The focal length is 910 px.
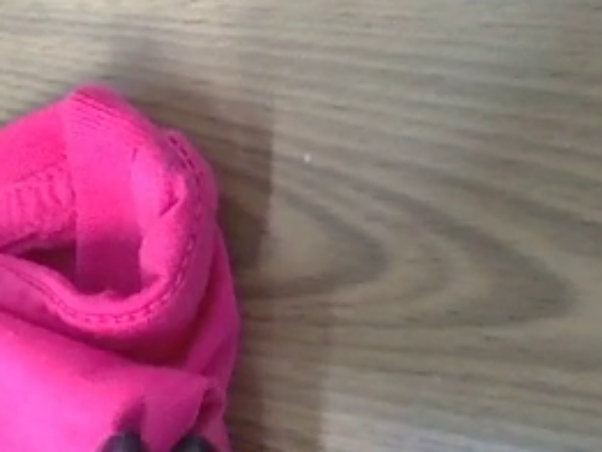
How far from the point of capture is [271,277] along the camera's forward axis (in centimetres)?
16.7

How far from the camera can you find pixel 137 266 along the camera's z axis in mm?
175

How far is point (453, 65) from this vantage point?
0.14 meters

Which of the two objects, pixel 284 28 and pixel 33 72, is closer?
pixel 284 28

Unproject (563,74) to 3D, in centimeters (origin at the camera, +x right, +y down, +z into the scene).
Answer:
(3.6, -2.1, 13.5)

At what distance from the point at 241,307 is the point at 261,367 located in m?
0.01

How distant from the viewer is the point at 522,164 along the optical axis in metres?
0.14

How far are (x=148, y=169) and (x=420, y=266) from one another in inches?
1.98

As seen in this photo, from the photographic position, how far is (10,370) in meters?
0.17

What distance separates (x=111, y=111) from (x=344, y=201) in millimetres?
44

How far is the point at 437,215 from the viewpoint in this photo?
5.86 inches

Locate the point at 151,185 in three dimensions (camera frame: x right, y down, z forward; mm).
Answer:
(-27, -7, 162)

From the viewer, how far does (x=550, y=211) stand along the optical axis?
5.52 inches

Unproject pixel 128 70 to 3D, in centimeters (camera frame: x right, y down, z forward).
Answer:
(-3.3, -3.0, 17.3)

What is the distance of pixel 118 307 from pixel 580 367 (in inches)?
3.09

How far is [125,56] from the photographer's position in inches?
6.78

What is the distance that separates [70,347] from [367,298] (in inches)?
2.24

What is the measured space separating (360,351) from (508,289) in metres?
0.03

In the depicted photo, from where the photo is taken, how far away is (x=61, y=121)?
17.4cm

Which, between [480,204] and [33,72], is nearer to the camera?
[480,204]
